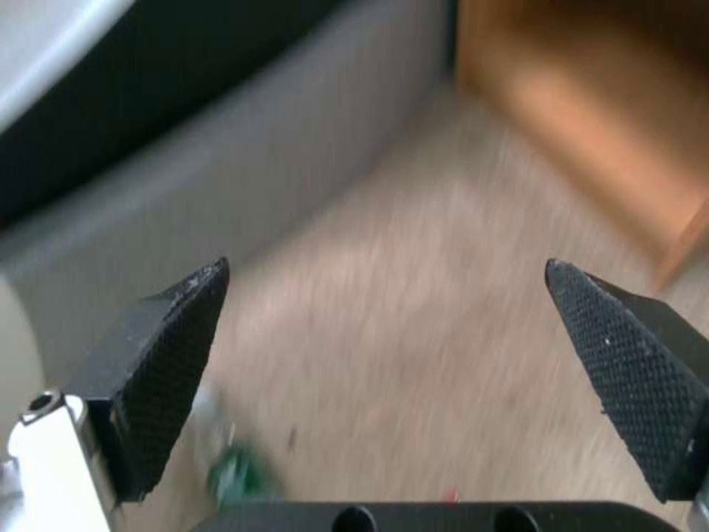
Between the surface at (x=433, y=179) and the surface at (x=142, y=166), the nearer to the camera turns out to be the surface at (x=142, y=166).
From the lens, the bottle at (x=236, y=468) is about 441 mm away.
The estimated depth of the surface at (x=442, y=361) from the camera is 467 mm.
The scene depth at the surface at (x=219, y=85) is 410 mm.
The distance between the camera and the surface at (x=642, y=56) comes out to 558 mm.
The camera is separated from the surface at (x=365, y=290) by 532 mm.
From the surface at (x=442, y=361) to the bottle at (x=236, y=468) it is 278 mm.
